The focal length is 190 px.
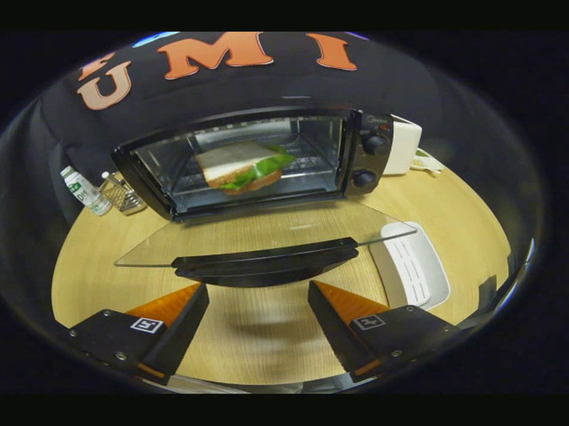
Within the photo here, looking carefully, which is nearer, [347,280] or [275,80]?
[347,280]

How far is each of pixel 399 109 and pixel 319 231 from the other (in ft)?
2.701

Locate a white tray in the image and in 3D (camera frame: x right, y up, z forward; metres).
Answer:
(415, 272), at (0.187, -0.089, 0.211)

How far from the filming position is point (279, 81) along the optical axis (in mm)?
543

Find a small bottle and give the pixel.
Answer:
[85, 190]

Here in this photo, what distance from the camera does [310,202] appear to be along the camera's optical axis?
1.003ft

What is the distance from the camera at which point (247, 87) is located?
1.781 feet

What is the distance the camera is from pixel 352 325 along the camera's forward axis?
3.10 inches

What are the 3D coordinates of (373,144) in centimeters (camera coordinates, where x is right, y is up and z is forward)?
(11.8, 10.1, 21.8)

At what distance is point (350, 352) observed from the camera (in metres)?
0.064

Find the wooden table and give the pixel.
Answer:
(466, 219)

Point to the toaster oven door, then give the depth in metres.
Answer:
(229, 234), 0.302 metres

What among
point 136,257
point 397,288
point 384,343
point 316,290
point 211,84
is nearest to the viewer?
point 384,343

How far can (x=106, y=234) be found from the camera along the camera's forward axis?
1.049ft

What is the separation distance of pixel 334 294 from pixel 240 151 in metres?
0.283

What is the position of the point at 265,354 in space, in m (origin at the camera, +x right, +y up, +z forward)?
(-0.015, -0.201, 0.177)

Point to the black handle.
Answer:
(265, 260)

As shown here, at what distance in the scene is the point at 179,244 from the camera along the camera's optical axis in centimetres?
29.1

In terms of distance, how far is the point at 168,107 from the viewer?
1.740 ft

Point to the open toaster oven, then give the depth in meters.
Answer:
(261, 157), 0.272 meters

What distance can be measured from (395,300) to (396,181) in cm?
28.7

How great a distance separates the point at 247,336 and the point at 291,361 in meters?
0.070

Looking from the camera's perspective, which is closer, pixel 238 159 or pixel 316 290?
pixel 316 290
